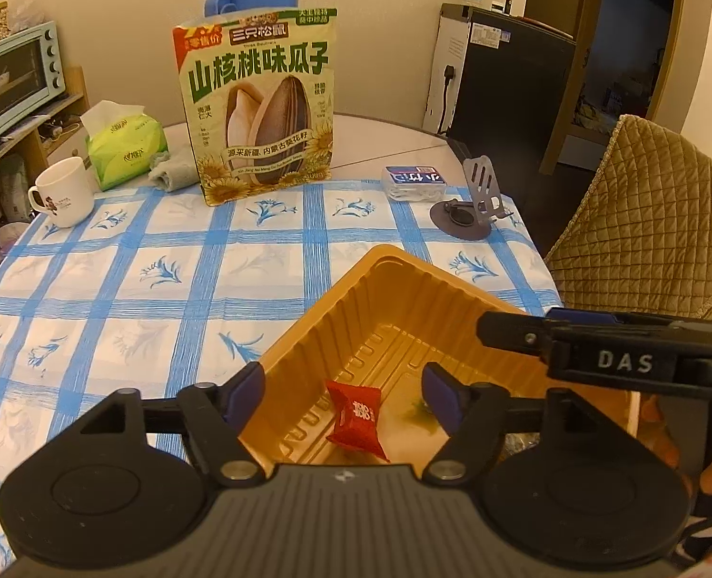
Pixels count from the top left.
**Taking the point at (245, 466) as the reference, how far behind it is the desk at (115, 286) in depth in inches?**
10.8 inches.

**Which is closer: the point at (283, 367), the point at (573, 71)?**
The point at (283, 367).

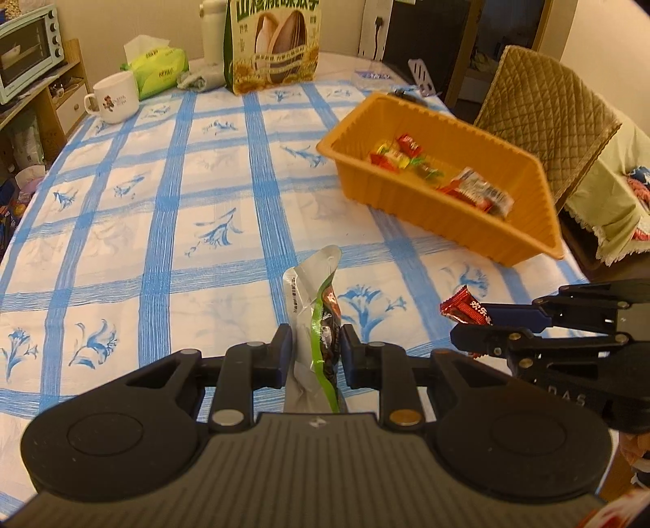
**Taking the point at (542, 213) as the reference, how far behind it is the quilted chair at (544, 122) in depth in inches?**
13.4 inches.

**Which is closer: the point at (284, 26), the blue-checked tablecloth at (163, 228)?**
The blue-checked tablecloth at (163, 228).

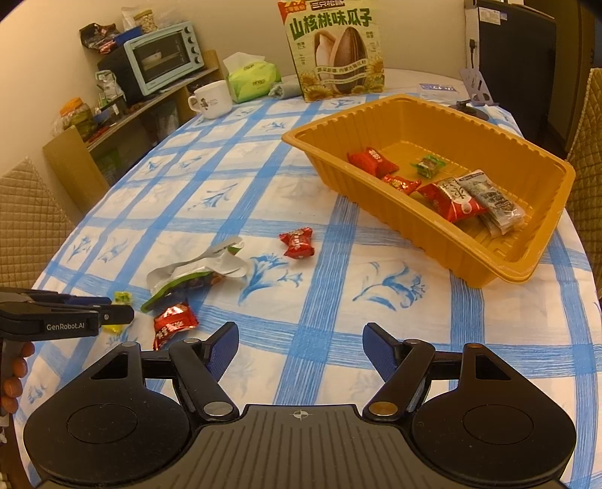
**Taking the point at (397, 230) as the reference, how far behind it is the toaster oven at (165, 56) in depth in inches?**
28.9 inches.

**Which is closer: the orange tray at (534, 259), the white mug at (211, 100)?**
The orange tray.

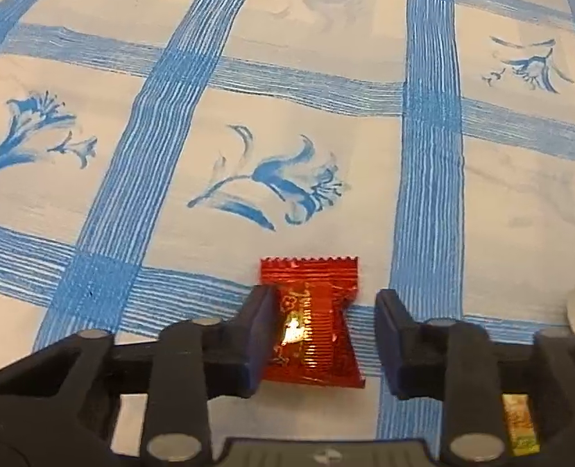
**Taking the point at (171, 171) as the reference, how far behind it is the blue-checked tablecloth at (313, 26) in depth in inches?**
1.9 inches.

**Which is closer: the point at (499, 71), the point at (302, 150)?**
The point at (302, 150).

